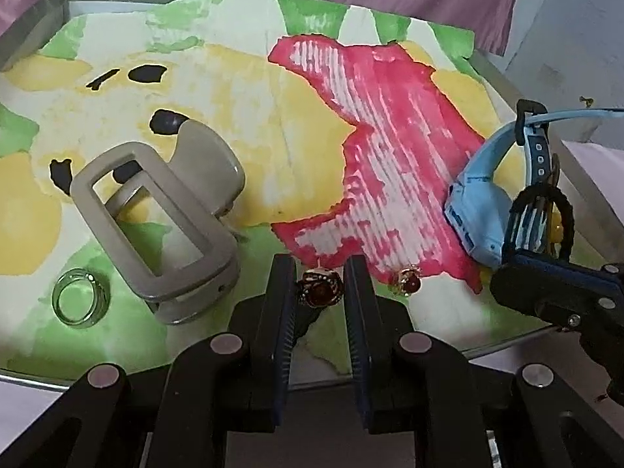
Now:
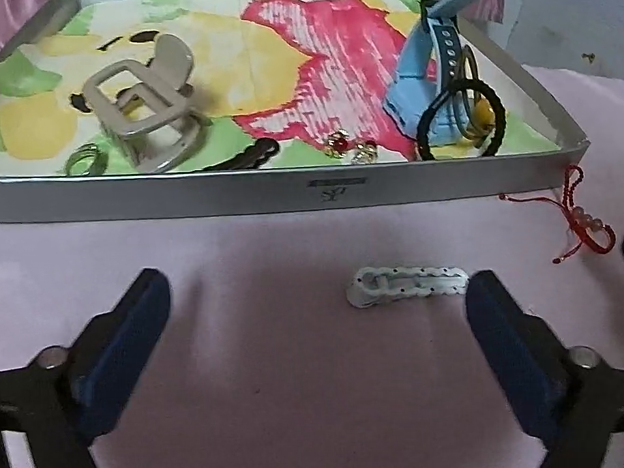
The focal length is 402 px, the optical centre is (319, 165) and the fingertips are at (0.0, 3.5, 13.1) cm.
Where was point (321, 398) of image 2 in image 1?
out of view
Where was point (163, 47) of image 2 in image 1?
[190, 140]
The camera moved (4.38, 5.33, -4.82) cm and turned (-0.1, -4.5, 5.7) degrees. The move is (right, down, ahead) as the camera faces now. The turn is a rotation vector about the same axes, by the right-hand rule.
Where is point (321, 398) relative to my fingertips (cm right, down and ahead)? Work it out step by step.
Same point in image 1: out of view, so can't triangulate
Depth ≈ 11.8 cm
Right of the camera ≈ 0.1 cm
Down from the camera ≈ 7.8 cm
Offset = (right, down, depth) - fingertips = (0.1, 7.8, 11.8) - (0.0, 3.5, 13.1) = (0.1, 4.3, -1.3) cm
Between the fingers? no
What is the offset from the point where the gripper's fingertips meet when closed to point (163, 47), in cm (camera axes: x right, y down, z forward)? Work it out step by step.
Same point in image 1: (190, 140)
Lens distortion: too large to triangulate
Depth ≈ 18.1 cm
Right of the camera ≈ -7.7 cm
Down from the camera ≈ -5.8 cm
Offset = (right, down, depth) - fingertips = (-7.7, -5.8, 18.1) - (0.0, 3.5, 13.1) = (-7.7, -9.3, 5.0) cm
Between the fingers? no
